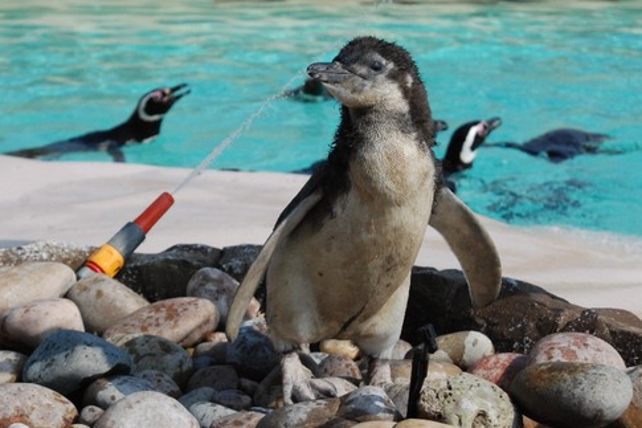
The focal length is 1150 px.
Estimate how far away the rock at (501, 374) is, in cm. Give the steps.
Opposite edges: (469, 369), (508, 389)
Real size ≈ 13.1 cm
Apparent size = √((508 − 469)² + (389 − 369)²) = 44 px
Distance = focal length × real size ÷ apparent size = 1150 × 13.1 ÷ 44 = 342.4 cm
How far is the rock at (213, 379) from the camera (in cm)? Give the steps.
Opposite edges: (188, 381), (239, 380)
Real size ≈ 15.7 cm
Apparent size = √((239 − 188)² + (381 − 380)²) = 51 px
Distance = focal length × real size ÷ apparent size = 1150 × 15.7 ÷ 51 = 354.0 cm
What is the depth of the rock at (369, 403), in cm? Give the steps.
Opposite edges: (337, 415), (399, 413)
Real size ≈ 15.3 cm
Apparent size = √((399 − 337)² + (415 − 413)²) = 62 px
Distance = focal length × real size ÷ apparent size = 1150 × 15.3 ÷ 62 = 283.8 cm
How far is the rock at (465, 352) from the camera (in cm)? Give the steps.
Opposite edges: (438, 350), (494, 350)
Real size ≈ 18.4 cm
Apparent size = 494 − 438 = 56 px
Distance = focal length × real size ÷ apparent size = 1150 × 18.4 ÷ 56 = 377.9 cm
